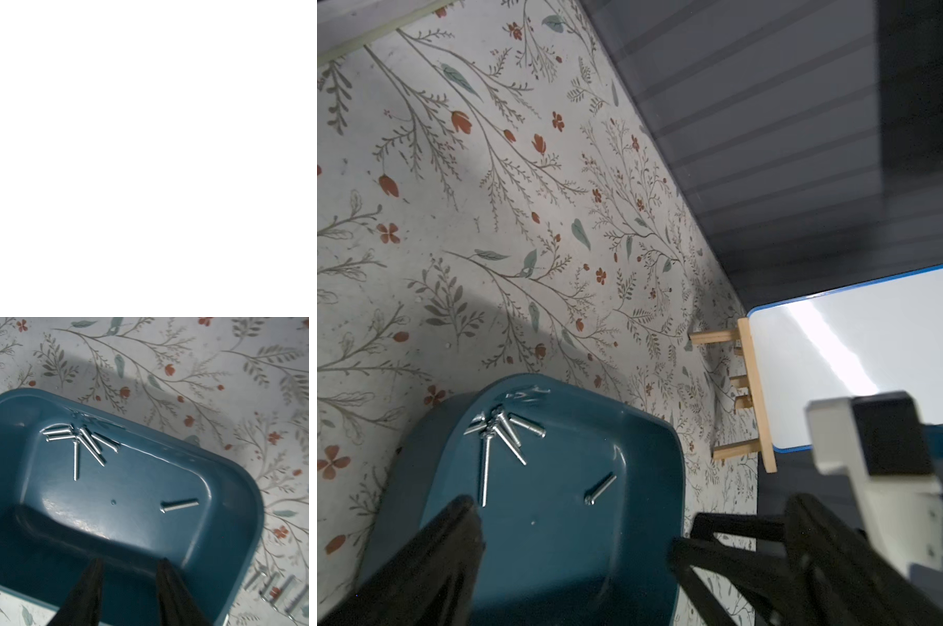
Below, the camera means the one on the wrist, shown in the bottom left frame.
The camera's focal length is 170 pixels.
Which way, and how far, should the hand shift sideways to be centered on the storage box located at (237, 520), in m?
Right: 0.102 meters

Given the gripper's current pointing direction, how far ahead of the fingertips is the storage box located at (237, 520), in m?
0.068 meters

